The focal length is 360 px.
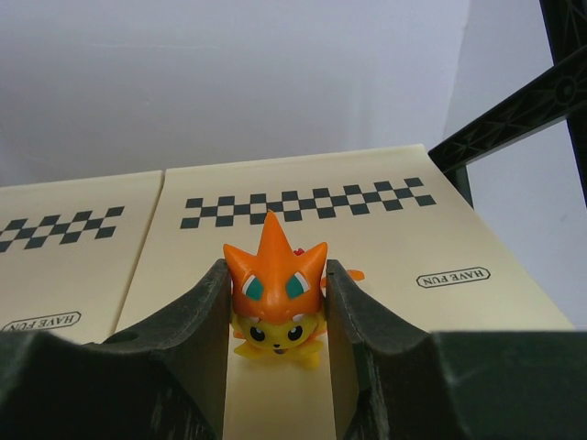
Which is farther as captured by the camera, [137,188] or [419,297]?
[137,188]

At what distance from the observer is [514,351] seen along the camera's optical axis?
3.3 cm

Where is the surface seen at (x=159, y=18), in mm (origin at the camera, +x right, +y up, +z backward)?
(-142, 211, -371)

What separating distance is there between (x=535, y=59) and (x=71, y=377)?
1.653ft

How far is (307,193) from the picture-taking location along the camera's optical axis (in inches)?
11.16

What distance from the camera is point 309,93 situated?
0.463 metres

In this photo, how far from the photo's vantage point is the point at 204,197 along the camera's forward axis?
284 millimetres

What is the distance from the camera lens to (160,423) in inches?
2.53

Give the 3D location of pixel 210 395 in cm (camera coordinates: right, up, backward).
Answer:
(-2.2, -4.4, -9.1)

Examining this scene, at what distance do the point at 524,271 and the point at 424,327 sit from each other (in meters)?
0.076

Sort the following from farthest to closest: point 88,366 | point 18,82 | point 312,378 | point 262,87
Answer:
point 262,87 > point 18,82 > point 312,378 > point 88,366

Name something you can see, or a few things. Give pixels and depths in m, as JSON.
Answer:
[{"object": "orange figurine", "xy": [276, 291], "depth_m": 0.124}, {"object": "shelf", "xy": [367, 248], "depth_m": 0.229}]

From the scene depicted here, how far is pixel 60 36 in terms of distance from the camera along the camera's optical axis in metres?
0.355

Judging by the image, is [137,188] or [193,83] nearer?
[137,188]

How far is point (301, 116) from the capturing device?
1.563 feet

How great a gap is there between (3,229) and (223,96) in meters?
0.264

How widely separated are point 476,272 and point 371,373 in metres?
0.178

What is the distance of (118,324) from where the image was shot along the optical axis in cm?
18.9
